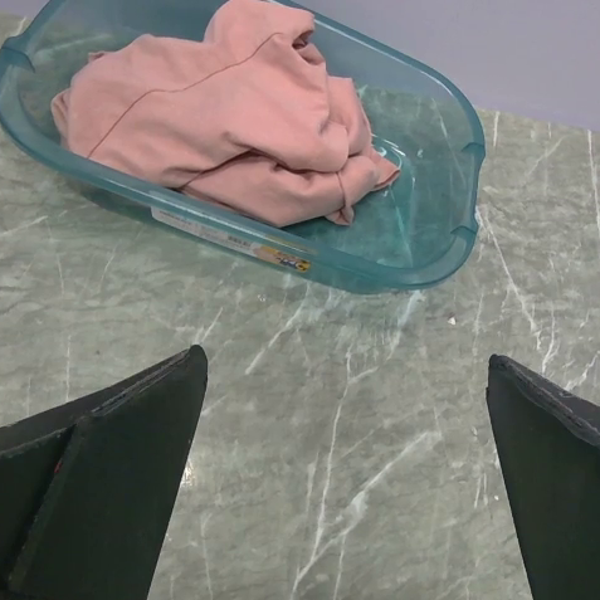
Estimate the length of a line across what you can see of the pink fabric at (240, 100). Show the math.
Actual span ≈ 23.2 cm
Endpoints: (105, 52), (372, 147)
Span in pixels = √((372 − 105)² + (147 − 52)²) = 283 px
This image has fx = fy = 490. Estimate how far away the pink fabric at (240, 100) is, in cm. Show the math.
Depth = focal length × actual span ÷ span in pixels = 490 × 23.2 ÷ 283 = 40.2 cm
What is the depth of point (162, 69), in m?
0.397
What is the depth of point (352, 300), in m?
0.439
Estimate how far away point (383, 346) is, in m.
0.430
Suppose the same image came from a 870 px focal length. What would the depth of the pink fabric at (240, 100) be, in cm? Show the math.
Depth = focal length × actual span ÷ span in pixels = 870 × 23.2 ÷ 283 = 71.3 cm
